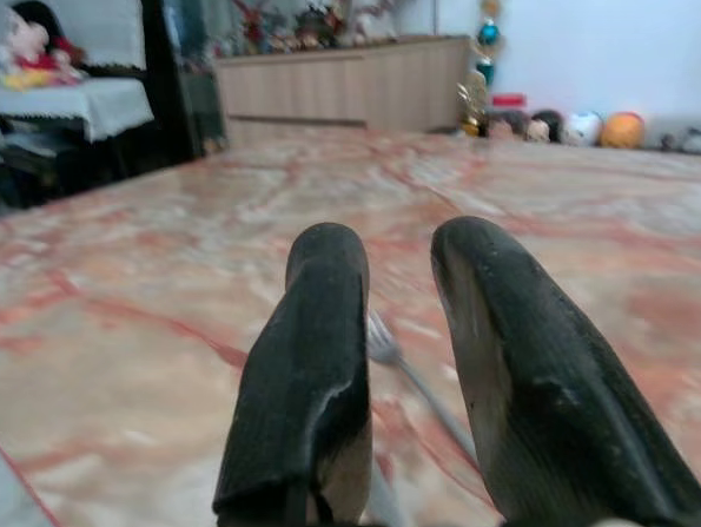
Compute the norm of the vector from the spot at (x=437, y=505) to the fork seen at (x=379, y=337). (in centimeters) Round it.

14 centimeters.

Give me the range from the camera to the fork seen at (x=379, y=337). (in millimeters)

363 millimeters.

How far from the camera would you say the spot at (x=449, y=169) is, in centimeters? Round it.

77 centimeters.

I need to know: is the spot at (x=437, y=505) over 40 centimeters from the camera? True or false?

False.

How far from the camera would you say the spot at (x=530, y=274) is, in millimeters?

77 millimeters.

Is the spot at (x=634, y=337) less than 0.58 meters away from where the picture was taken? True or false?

True.

